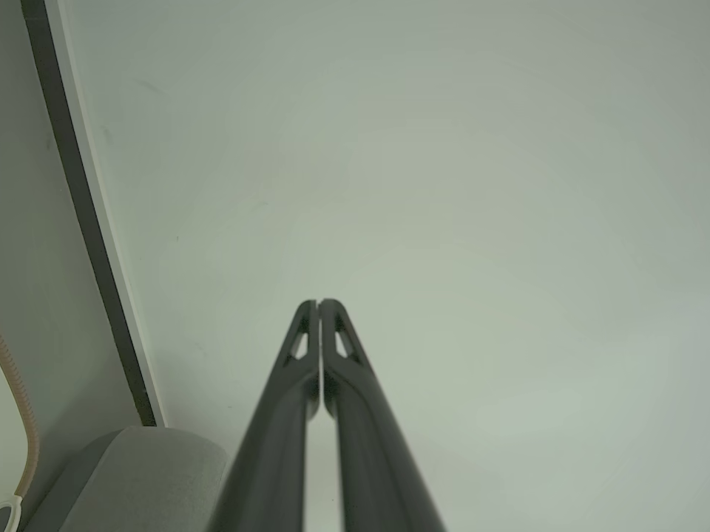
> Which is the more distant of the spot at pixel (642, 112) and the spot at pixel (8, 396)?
spot at pixel (642, 112)
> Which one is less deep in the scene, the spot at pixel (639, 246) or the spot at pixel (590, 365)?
spot at pixel (639, 246)
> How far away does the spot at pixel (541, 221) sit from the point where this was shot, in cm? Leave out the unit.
74.2
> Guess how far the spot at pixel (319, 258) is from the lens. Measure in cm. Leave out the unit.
75.0
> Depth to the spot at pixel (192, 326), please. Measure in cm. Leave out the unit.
80.3
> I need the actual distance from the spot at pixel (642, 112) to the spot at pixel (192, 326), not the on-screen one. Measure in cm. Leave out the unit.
97.0
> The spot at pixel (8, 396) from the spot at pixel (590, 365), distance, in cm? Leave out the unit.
111.6
